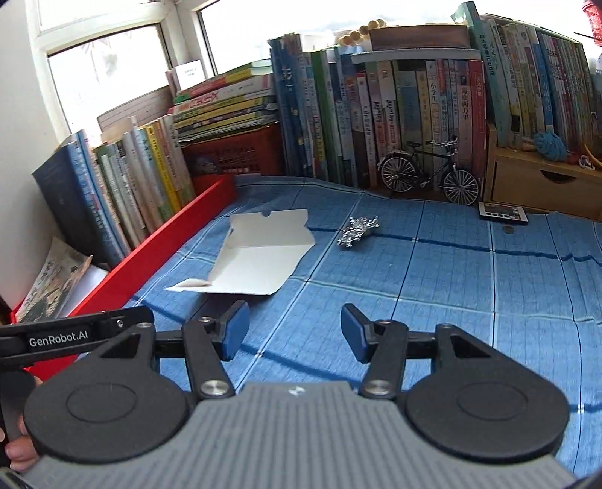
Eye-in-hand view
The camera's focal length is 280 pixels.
What is the distance between the camera and pixel [198, 164]?
[A] 104 cm [B] 57 cm
Answer: [B] 57 cm
What is the distance between the camera and pixel [424, 341]?
[A] 8 cm [B] 4 cm
Answer: [A] 8 cm
What is the distance between the camera and pixel [221, 174]?
[A] 88 cm [B] 232 cm [C] 143 cm [D] 54 cm
Answer: [D] 54 cm
What is the distance between the camera and pixel [333, 327]?
[A] 40 cm [B] 18 cm [C] 27 cm
Answer: [C] 27 cm
What is the distance between the camera and pixel [367, 234]?
[A] 65 cm [B] 12 cm [C] 21 cm [D] 37 cm
Answer: [D] 37 cm
What is the distance between the camera and pixel [99, 90]?
[A] 26 cm [B] 91 cm [C] 48 cm [D] 171 cm
Answer: [C] 48 cm
Guess how far pixel [266, 229] is from the lens.
[A] 40 cm [B] 21 cm
Answer: [A] 40 cm
How far do you reckon pixel [333, 327] is from pixel [99, 90]?
[A] 214 cm [B] 104 cm [C] 72 cm [D] 149 cm
Answer: [C] 72 cm
